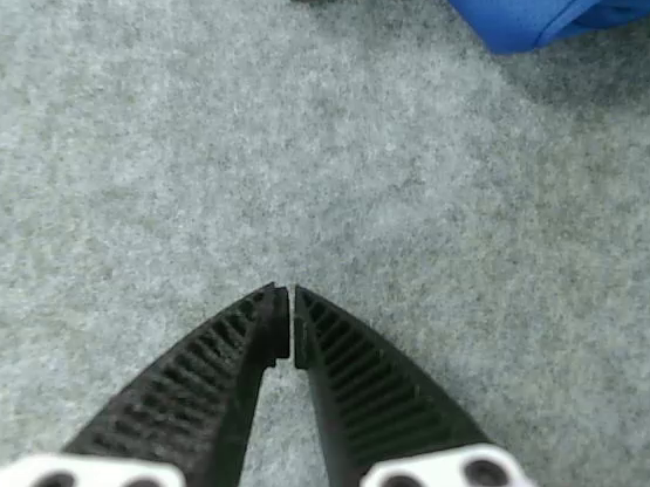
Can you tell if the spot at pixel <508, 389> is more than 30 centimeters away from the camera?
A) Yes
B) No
B
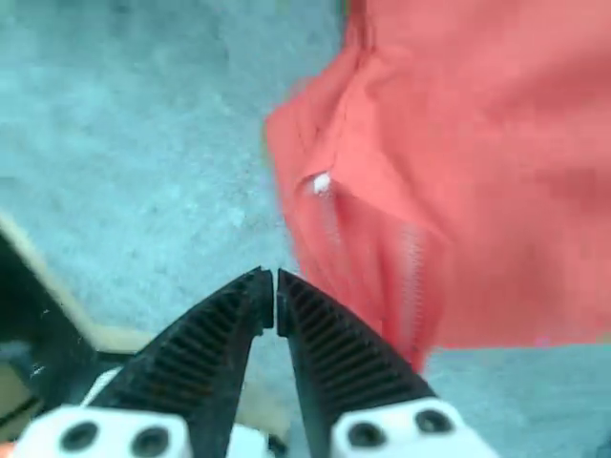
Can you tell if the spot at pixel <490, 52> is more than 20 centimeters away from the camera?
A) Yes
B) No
B
